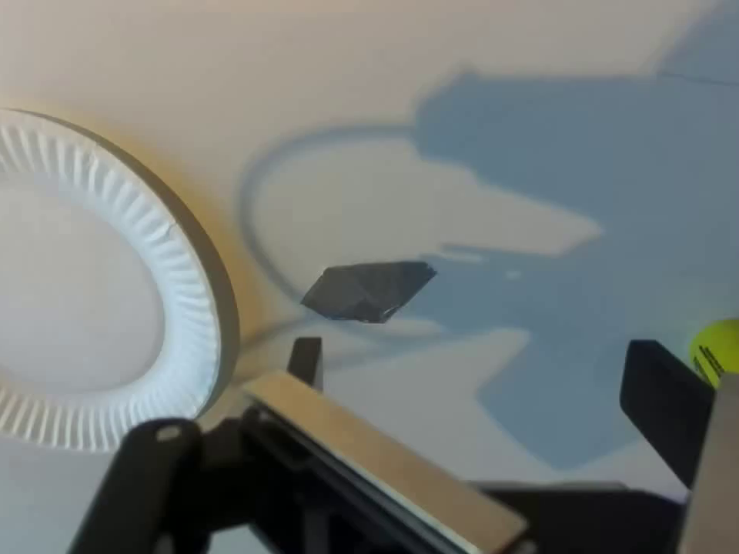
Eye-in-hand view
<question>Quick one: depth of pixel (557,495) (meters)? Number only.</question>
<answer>0.09</answer>
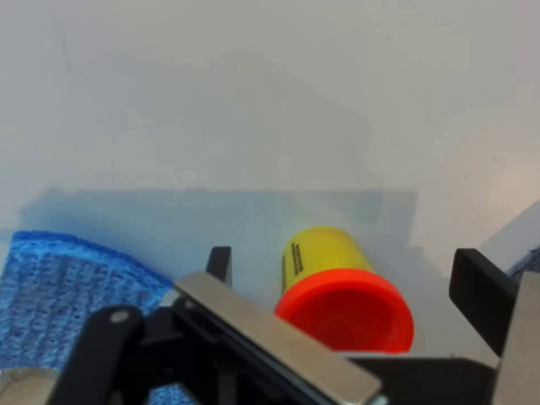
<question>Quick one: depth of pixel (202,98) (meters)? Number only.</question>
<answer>0.17</answer>
